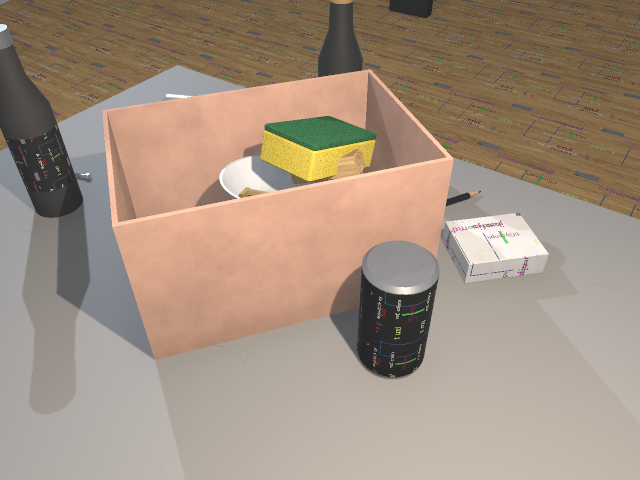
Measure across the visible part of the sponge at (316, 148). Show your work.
Actual size ≈ 12.6 cm
Edge pixels: (260, 156), (375, 141)
Size in pixels = √((375 − 260)² + (156 − 141)²) = 116 px
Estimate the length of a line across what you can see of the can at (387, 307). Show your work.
Actual size ≈ 6.2 cm
Edge pixels: (360, 304), (431, 314)
Size in pixels = √((431 − 360)² + (314 − 304)²) = 72 px
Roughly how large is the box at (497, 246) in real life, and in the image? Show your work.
Actual size ≈ 10.0 cm
Edge pixels: (449, 253), (539, 241)
Size in pixels = √((539 − 449)² + (253 − 241)²) = 91 px
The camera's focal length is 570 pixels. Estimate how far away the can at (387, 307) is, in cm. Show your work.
Depth = focal length × actual size ÷ size in pixels = 570 × 6.2 ÷ 72 = 49.1 cm
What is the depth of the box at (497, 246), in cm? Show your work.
Depth = focal length × actual size ÷ size in pixels = 570 × 10.0 ÷ 91 = 62.6 cm
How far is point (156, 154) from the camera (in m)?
0.636
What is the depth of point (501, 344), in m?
0.569
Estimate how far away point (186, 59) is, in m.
2.861
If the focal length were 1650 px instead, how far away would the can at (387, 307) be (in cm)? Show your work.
Depth = focal length × actual size ÷ size in pixels = 1650 × 6.2 ÷ 72 = 142.1 cm
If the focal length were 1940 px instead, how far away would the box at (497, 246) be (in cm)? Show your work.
Depth = focal length × actual size ÷ size in pixels = 1940 × 10.0 ÷ 91 = 213.2 cm
